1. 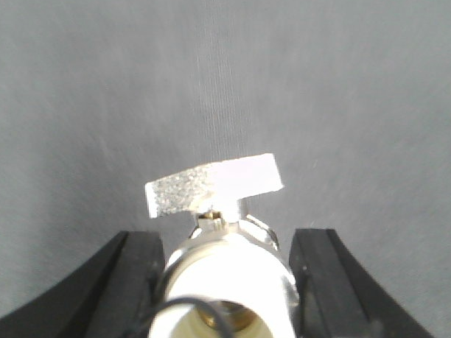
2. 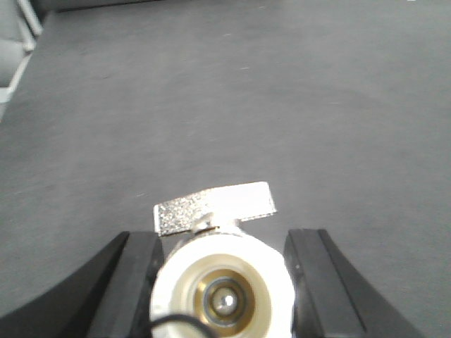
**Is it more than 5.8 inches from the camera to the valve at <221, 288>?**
No.

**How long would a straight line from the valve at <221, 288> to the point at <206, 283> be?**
I get 0.2 inches.

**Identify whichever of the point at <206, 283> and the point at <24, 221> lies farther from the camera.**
Farther: the point at <24, 221>

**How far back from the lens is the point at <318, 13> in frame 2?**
The camera is 29.6 inches from the point at <318, 13> in frame 2.

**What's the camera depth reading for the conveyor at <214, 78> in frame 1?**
Roughly 13.3 inches from the viewpoint.

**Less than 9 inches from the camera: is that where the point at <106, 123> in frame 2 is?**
No.

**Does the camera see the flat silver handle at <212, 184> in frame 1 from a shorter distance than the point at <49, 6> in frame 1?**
Yes.

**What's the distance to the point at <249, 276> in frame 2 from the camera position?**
It's roughly 4.3 inches from the lens.

